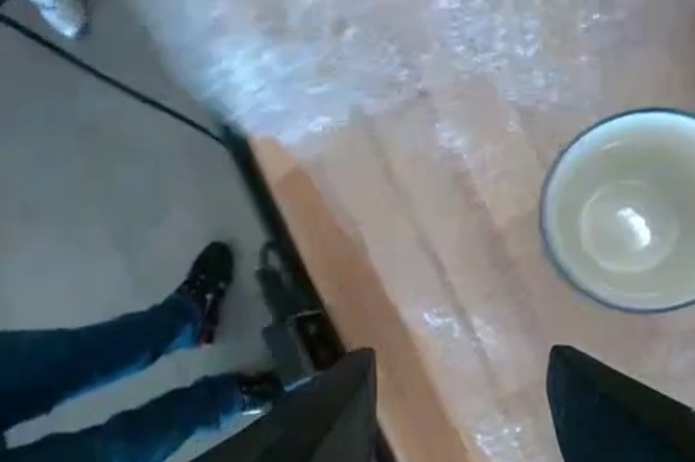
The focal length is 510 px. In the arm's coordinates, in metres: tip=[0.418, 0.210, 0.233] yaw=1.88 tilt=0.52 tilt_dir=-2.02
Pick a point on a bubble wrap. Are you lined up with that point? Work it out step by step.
Bubble wrap: at (452, 87)
Going straight down, the gripper lands at: (577, 312)
Gap right in the picture ≈ -0.081 m
Gap up in the picture ≈ 0.149 m
Picture right, in the arm's axes = (cos(yaw), sin(yaw)) = (cos(1.88), sin(1.88)) = (-0.304, 0.953)
Picture up, in the arm's axes = (-sin(yaw), cos(yaw)) = (-0.953, -0.304)
Move = gap right × picture right + gap up × picture up = -0.081 × (-0.304, 0.953) + 0.149 × (-0.953, -0.304) = (-0.117, -0.122) m
Target = tip + move = (0.418, 0.210) + (-0.117, -0.122) = (0.301, 0.088) m
Distance to move = √((-0.117)² + (-0.122)²) = 0.169 m
Lined up (within 0.02 m)? 0.169 ≥ 0.02, so no
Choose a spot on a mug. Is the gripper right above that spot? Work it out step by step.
Mug: at (659, 195)
Going straight down, the gripper lands at: (577, 312)
Gap right in the picture ≈ 0.047 m
Gap up in the picture ≈ 0.070 m
Picture right, in the arm's axes = (cos(yaw), sin(yaw)) = (cos(1.88), sin(1.88)) = (-0.304, 0.953)
Picture up, in the arm's axes = (-sin(yaw), cos(yaw)) = (-0.953, -0.304)
Move = gap right × picture right + gap up × picture up = 0.047 × (-0.304, 0.953) + 0.070 × (-0.953, -0.304) = (-0.081, 0.024) m
Target = tip + move = (0.418, 0.210) + (-0.081, 0.024) = (0.337, 0.234) m
Distance to move = √((-0.081)² + 0.024²) = 0.084 m
Lined up (within 0.02 m)? 0.084 ≥ 0.02, so no
